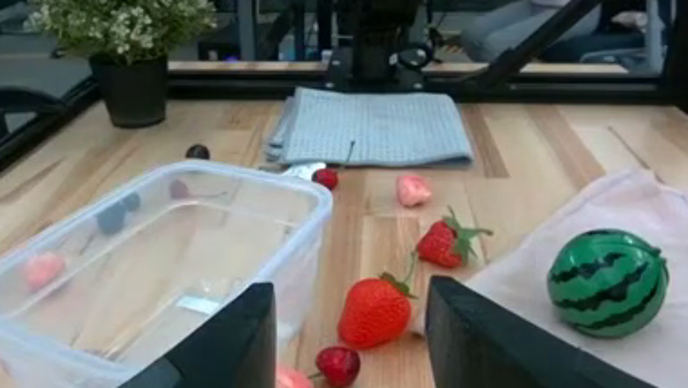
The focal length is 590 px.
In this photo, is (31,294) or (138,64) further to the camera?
(138,64)

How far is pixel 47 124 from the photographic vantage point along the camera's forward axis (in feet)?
2.080

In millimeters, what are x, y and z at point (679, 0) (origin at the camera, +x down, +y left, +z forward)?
(-220, -381, 702)

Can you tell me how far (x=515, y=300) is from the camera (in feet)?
1.194

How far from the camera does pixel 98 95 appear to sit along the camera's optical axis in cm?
73.6

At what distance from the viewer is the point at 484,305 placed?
0.310ft

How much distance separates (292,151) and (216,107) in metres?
0.189

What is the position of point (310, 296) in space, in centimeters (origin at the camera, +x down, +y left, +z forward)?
(6.0, 2.0, 34.2)

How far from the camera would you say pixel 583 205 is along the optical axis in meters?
0.475

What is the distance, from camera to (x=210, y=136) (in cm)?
63.5

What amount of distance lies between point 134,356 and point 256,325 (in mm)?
278

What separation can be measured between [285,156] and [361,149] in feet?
0.248

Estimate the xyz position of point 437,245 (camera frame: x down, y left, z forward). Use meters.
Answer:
(0.036, -0.064, 0.418)

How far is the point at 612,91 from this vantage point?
74.4 centimetres

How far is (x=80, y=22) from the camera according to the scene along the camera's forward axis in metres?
0.549

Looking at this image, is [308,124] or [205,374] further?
[308,124]

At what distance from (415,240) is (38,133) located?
434 millimetres

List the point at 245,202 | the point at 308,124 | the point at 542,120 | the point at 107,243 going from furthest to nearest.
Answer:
the point at 542,120, the point at 308,124, the point at 245,202, the point at 107,243

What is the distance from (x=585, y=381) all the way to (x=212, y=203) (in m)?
0.321

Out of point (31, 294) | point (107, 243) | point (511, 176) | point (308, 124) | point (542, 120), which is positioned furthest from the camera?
point (542, 120)

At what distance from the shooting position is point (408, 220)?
0.476 meters

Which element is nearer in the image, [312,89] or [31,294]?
[31,294]

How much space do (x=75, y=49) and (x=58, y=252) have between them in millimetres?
355
